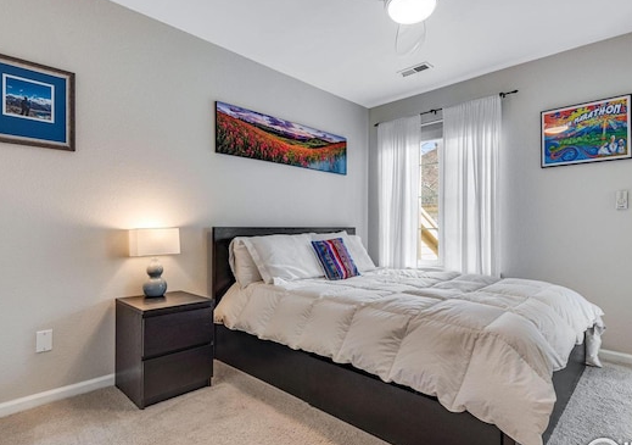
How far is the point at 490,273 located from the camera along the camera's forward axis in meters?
3.29

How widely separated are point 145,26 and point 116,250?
162cm

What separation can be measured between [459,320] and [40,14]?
2959 millimetres

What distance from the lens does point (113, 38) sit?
8.59 ft

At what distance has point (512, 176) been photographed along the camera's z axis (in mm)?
3291

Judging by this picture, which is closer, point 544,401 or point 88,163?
point 544,401

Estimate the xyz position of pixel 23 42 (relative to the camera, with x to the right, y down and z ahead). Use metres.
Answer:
(-1.70, -1.05, 2.29)

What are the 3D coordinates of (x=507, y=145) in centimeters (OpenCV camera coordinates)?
(184, -73, 334)

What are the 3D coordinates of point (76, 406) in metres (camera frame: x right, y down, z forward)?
(-1.42, 1.10, 2.21)

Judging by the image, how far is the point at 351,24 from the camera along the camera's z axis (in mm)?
2767

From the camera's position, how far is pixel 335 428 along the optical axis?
183cm

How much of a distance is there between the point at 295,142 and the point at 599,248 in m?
2.91

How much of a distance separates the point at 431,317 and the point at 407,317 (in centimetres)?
12

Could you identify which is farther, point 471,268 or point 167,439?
point 471,268

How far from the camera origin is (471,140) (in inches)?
138

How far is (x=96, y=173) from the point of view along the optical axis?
2504 mm

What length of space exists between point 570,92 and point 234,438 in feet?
11.8

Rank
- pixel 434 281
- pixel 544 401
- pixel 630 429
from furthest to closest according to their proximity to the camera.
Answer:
pixel 434 281
pixel 630 429
pixel 544 401

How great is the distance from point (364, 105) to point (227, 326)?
3.12m

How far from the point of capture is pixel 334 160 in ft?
13.6

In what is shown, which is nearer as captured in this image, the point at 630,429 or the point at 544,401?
the point at 544,401

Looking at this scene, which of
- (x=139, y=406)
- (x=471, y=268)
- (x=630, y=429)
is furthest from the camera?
(x=471, y=268)

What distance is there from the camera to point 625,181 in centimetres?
266
